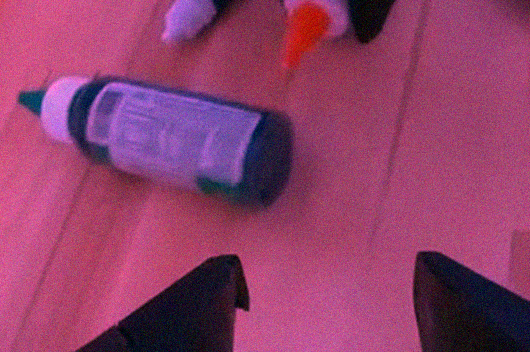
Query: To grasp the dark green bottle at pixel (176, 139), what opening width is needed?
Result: 32 mm
